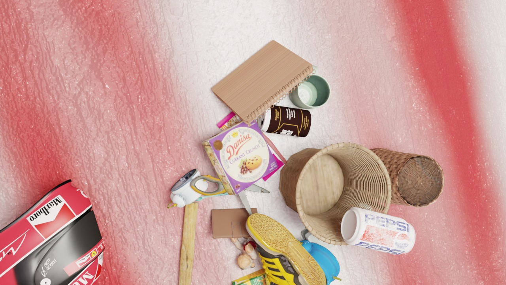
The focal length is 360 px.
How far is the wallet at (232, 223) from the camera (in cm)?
91.7
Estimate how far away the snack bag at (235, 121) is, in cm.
94.6
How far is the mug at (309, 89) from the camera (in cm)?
92.5
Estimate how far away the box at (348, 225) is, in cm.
97.4
